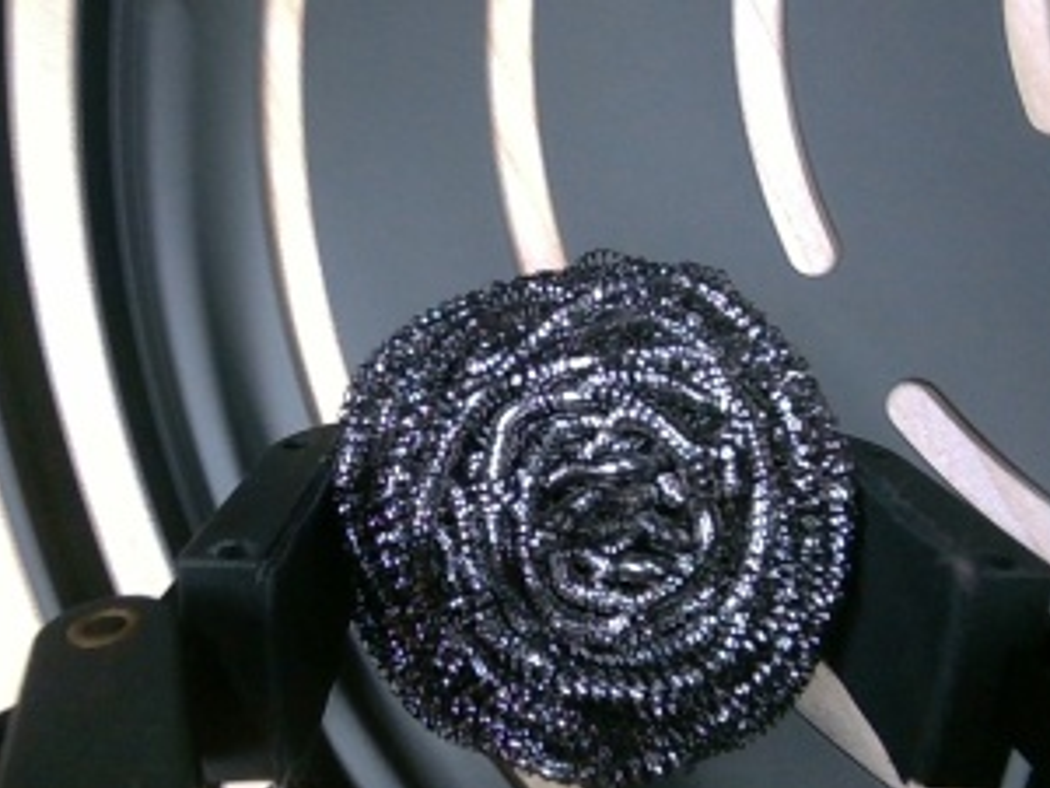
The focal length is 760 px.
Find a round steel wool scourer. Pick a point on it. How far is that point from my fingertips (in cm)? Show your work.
Where the fingertips would meet: pixel (559, 464), depth ≈ 11.2 cm
Round steel wool scourer: pixel (596, 499), depth ≈ 6.4 cm
Forward = object depth − fingertip depth = 6.4 − 11.2 = -4.8 cm
Right of the fingertips ≈ -0.1 cm
Down from the fingertips ≈ 0.0 cm
Distance = √(forward² + right² + down²) = √((-4.8)² + (-0.1)² + 0.0²) = 4.8 cm
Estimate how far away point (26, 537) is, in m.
0.14
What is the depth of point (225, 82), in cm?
13.2
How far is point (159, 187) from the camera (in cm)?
13.2
